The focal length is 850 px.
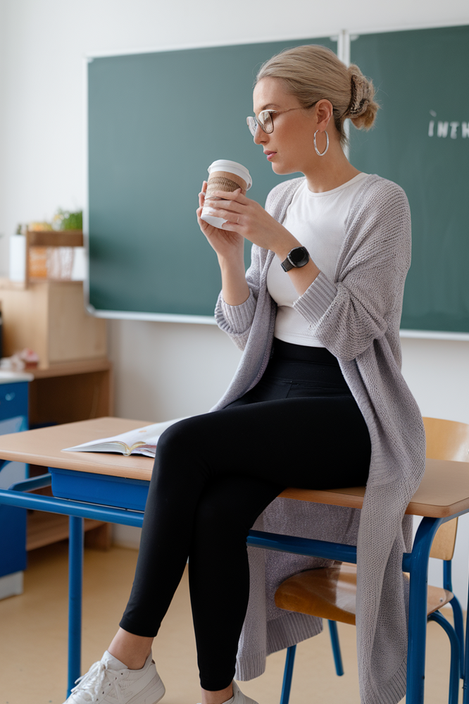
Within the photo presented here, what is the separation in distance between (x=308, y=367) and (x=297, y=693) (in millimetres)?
1145

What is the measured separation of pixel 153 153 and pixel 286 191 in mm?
1518

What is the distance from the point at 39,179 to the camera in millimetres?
3691

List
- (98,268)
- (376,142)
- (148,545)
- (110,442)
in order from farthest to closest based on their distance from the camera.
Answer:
(98,268)
(376,142)
(110,442)
(148,545)

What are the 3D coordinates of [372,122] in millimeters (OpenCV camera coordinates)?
(295, -490, 1816)

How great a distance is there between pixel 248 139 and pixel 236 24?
1.53 ft

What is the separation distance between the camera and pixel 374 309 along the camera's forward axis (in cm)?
156

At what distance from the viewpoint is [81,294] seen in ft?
11.4

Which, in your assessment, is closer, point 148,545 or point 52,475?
point 148,545

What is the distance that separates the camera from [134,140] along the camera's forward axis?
336 cm

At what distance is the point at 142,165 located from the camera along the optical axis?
11.0ft

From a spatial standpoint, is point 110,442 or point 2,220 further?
point 2,220

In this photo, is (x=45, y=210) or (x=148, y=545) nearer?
(x=148, y=545)

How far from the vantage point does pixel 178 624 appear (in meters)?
2.84

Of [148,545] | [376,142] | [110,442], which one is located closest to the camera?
[148,545]

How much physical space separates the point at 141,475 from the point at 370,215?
2.15 feet

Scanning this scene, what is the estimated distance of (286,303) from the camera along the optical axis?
1751 mm

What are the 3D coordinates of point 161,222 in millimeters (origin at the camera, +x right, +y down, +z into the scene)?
(-283, -503, 3321)

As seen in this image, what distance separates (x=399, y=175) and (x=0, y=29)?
1.96 metres

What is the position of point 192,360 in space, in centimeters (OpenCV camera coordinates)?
(-17, 3, 347)

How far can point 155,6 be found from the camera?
337cm

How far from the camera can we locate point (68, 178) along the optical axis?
3.63m

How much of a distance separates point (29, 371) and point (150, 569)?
1.96 m
